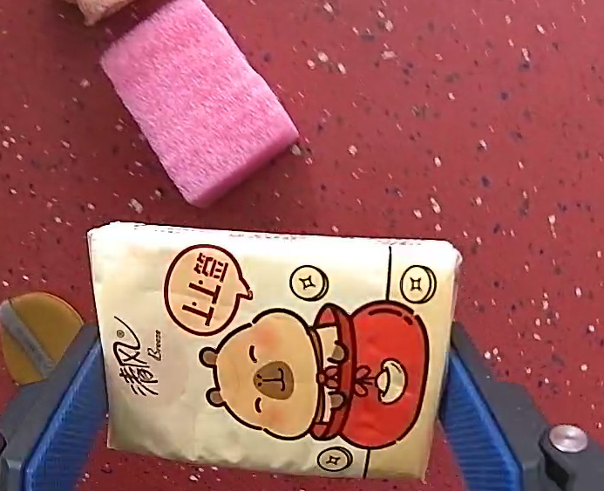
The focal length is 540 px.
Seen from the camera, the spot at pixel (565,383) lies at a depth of 193 millimetres.
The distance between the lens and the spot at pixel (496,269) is 193 millimetres.
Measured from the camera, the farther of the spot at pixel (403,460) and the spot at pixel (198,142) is the spot at pixel (198,142).
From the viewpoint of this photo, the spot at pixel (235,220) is 202 millimetres away.
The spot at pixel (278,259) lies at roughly 96 millimetres from the camera.
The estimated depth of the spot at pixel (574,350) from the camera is 192 millimetres.
